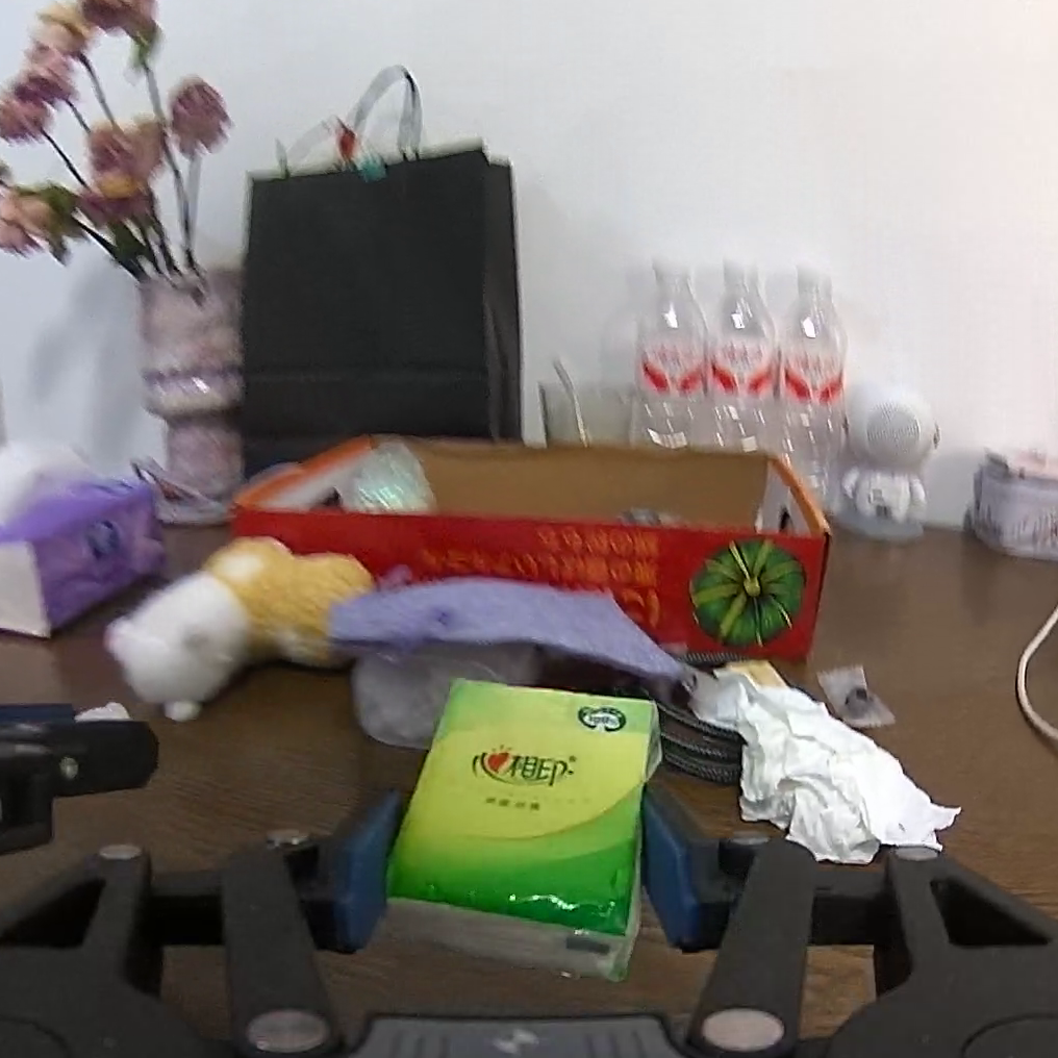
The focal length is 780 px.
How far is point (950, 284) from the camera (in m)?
0.582
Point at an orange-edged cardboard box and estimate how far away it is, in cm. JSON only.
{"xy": [732, 562], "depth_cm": 37.1}
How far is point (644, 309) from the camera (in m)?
0.662
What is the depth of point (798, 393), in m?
0.614
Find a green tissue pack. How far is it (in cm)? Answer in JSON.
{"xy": [518, 840], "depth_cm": 12.8}
